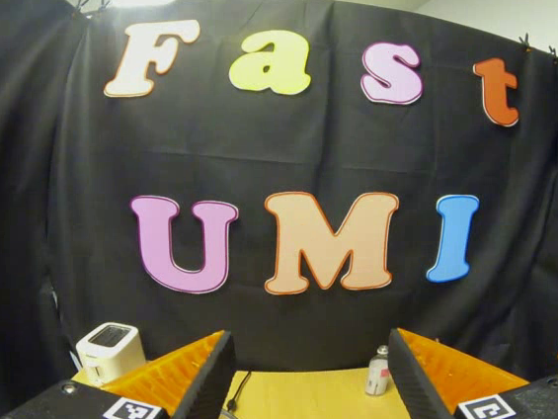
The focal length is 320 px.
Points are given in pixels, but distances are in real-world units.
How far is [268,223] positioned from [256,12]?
0.70 metres

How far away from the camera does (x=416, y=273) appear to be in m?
0.81

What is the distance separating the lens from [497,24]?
1.05m

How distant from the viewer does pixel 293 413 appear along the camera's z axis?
63.8 centimetres

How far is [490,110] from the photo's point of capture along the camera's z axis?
29.31 inches

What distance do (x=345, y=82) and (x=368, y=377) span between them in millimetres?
889

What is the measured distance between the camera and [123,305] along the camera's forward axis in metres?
0.82

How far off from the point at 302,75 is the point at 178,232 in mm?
575

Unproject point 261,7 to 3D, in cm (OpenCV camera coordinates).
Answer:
(-7.1, -67.6, 75.9)

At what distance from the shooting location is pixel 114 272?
813 mm

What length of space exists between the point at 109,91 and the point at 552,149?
4.664 feet

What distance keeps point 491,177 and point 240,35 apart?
2.874ft

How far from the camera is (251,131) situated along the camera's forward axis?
2.563 feet

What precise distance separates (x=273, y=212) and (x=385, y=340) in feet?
1.79

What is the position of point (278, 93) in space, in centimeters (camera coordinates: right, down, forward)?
(-0.8, -34.3, 77.5)

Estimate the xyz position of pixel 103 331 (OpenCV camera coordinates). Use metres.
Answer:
(-0.506, 0.396, 0.735)

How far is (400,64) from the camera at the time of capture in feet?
2.50

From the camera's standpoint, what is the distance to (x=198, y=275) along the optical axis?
0.81 meters
